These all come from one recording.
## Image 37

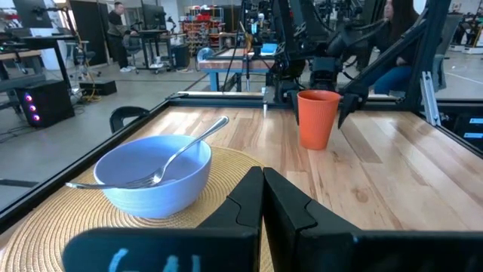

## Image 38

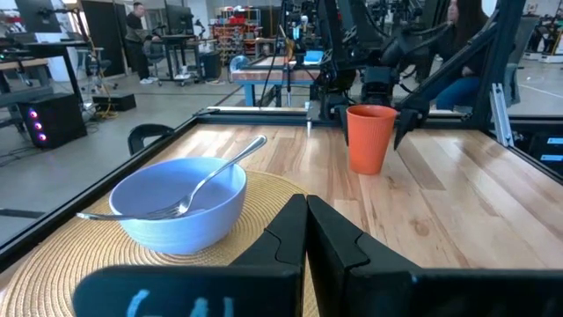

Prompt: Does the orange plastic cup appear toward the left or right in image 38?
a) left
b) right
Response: b

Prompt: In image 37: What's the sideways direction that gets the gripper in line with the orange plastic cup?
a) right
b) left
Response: a

